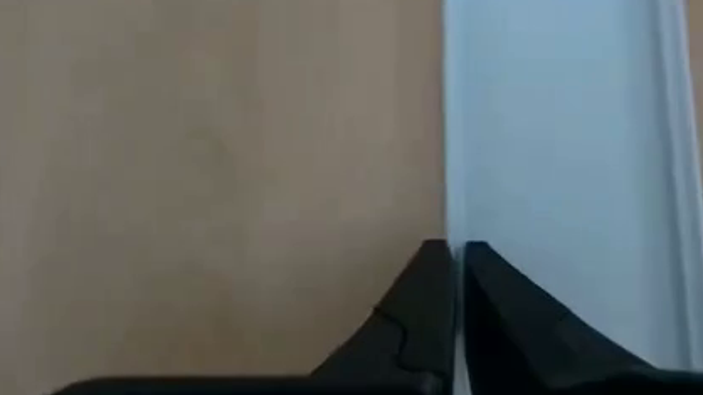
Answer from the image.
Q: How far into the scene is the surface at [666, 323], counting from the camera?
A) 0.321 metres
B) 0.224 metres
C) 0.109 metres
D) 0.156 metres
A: C
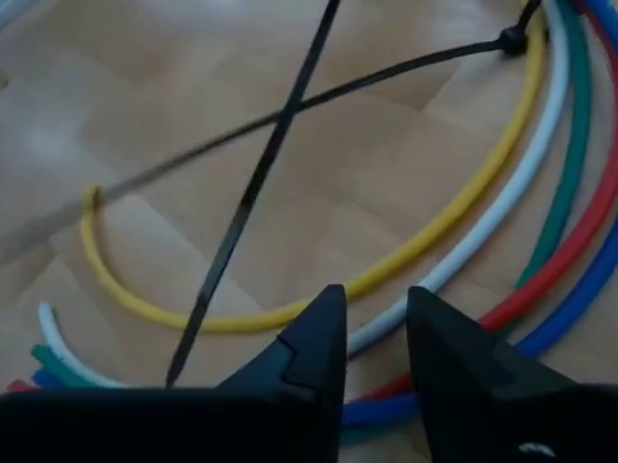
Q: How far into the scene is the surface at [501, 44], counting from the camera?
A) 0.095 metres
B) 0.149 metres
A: B
